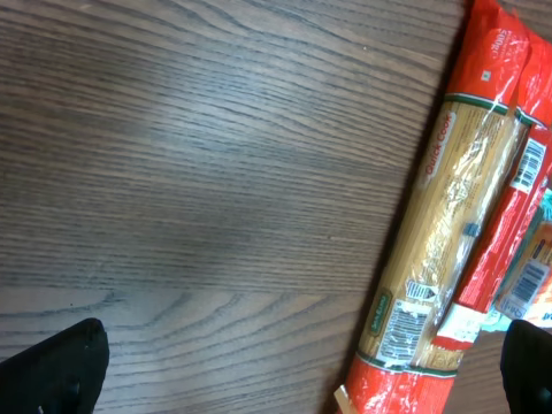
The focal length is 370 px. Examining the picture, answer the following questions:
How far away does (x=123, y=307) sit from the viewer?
21.1 cm

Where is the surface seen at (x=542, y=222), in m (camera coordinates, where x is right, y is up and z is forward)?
(0.186, -0.011, 0.248)

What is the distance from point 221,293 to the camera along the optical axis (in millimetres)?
227

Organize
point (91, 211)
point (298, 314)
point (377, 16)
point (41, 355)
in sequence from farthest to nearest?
point (298, 314) > point (377, 16) > point (91, 211) > point (41, 355)

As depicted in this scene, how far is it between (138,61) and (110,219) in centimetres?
8.0

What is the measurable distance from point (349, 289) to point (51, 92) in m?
0.204

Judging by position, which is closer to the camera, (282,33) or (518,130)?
(282,33)

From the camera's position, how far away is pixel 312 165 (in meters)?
0.226

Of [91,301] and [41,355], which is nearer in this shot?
[41,355]

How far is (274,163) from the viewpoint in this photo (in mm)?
218

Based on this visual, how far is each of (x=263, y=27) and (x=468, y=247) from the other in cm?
18.5

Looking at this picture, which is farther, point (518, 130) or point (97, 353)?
point (518, 130)

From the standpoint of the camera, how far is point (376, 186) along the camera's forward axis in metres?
0.243

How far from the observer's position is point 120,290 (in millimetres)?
208

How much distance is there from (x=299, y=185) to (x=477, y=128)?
115mm

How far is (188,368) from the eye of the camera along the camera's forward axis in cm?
23.2

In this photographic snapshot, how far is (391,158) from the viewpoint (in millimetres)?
242

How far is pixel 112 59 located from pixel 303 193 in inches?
4.81

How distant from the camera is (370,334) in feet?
0.822

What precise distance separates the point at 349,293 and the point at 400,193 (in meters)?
0.078

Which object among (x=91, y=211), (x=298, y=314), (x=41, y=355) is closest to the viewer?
(x=41, y=355)

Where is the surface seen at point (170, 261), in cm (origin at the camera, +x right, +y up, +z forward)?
(-5.9, -3.1, 21.3)

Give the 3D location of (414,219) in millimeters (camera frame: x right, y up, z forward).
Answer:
(90, -8, 238)
